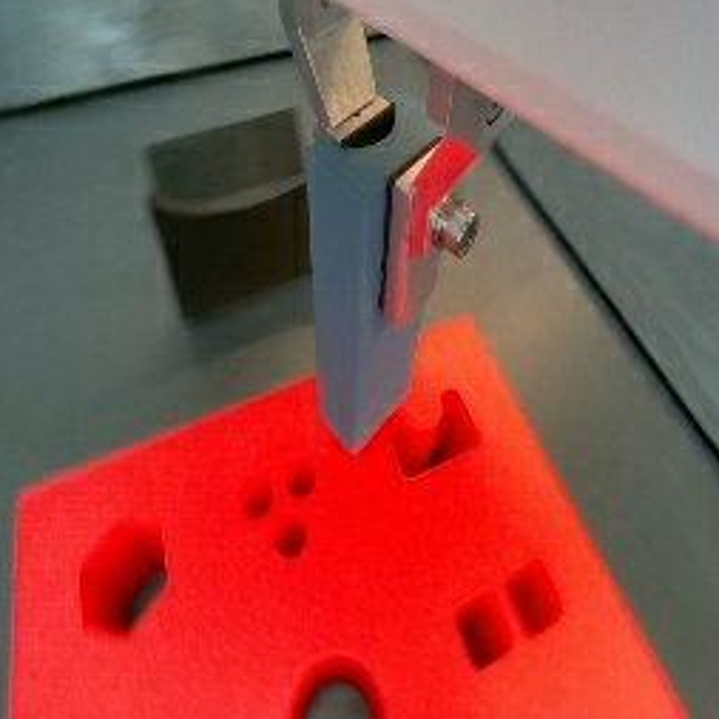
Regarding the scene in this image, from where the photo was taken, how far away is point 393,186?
11.5cm

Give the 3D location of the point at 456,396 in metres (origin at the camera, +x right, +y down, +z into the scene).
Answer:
(0.049, 0.014, 0.226)

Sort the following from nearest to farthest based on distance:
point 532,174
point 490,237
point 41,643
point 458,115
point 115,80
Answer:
point 458,115 → point 41,643 → point 490,237 → point 532,174 → point 115,80

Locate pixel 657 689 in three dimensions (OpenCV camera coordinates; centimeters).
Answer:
(11.3, 9.4, 16.9)

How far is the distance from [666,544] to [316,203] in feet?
0.797

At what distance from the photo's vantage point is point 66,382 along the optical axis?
10.63 inches

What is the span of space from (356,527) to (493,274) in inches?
7.91

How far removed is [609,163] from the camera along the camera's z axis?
64mm

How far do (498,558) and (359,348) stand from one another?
96 millimetres

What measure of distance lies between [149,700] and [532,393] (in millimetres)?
239

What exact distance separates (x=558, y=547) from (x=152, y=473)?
0.179 meters

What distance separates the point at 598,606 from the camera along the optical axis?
0.593 ft

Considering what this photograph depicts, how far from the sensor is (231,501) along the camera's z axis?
192 millimetres

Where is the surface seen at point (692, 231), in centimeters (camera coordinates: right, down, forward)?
(21.9, -6.3, 29.4)

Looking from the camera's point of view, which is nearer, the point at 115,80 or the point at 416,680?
the point at 416,680

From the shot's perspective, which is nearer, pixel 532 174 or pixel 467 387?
pixel 467 387

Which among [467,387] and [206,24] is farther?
[206,24]

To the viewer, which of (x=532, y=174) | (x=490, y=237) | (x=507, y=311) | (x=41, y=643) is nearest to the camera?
(x=41, y=643)

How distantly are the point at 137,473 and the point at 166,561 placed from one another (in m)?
0.035

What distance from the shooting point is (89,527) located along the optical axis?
18.3 cm

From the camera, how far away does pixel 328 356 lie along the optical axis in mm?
166

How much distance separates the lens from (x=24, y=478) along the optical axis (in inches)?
9.46

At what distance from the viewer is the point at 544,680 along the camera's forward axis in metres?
0.167
